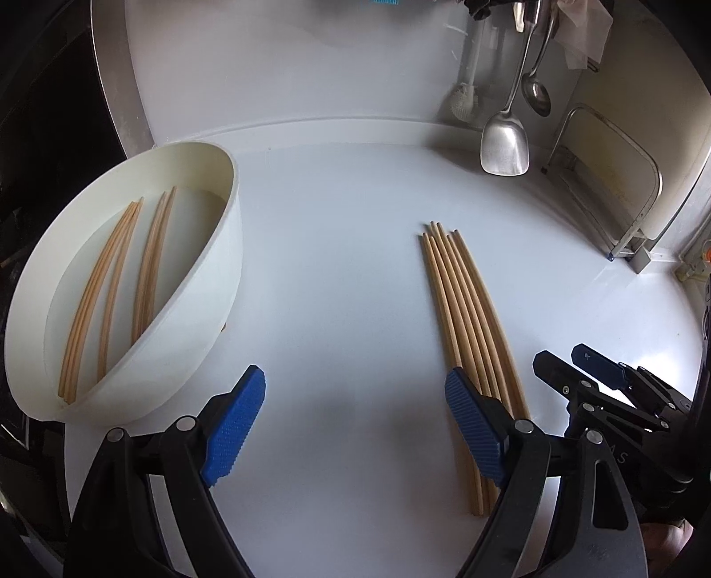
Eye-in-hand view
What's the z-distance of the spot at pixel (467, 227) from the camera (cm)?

26.8 centimeters

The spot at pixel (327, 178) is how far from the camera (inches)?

11.9 inches

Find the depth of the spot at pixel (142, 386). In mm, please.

109 millimeters

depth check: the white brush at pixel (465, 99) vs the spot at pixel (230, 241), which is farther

the white brush at pixel (465, 99)

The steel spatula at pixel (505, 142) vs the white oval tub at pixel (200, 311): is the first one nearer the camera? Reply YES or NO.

NO

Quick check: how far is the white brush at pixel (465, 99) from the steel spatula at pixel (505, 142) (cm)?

8.8 centimeters

